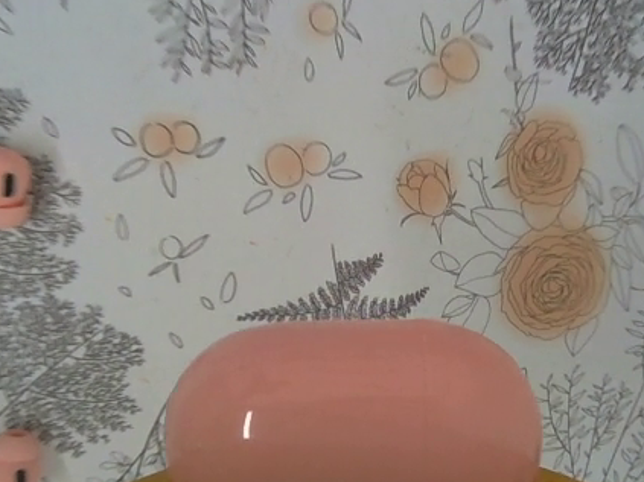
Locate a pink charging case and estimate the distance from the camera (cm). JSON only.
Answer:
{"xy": [352, 450], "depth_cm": 6.1}

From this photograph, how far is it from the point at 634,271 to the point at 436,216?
0.248ft

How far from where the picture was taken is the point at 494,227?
19.3cm

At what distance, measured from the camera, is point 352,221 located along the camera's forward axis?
18.7 cm

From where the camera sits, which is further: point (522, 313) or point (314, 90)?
point (522, 313)

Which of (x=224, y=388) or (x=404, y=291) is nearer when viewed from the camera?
(x=224, y=388)

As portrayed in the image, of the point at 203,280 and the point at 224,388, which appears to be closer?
the point at 224,388

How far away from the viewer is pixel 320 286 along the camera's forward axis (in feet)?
0.624

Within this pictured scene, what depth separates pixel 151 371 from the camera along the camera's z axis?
18.9 centimetres

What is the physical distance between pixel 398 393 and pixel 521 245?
0.146 metres

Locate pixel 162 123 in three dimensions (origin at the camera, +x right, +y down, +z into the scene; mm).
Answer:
(-45, -33, 175)

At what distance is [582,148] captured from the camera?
191 millimetres

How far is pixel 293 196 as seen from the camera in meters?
0.184

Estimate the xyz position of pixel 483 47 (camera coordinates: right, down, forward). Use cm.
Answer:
(4.9, -5.8, 18.1)

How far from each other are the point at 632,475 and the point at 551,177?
12.4 cm

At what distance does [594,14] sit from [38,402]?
0.686 ft

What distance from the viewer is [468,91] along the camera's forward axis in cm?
18.4

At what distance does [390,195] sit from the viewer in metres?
0.187
